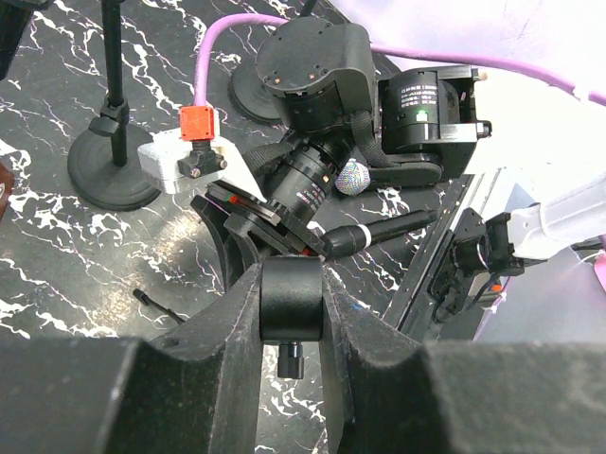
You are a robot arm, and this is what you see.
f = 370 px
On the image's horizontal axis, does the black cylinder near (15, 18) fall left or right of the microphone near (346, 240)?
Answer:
left
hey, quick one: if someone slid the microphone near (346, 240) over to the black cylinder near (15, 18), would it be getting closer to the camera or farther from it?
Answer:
closer
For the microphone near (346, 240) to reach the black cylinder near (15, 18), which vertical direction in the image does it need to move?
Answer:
up
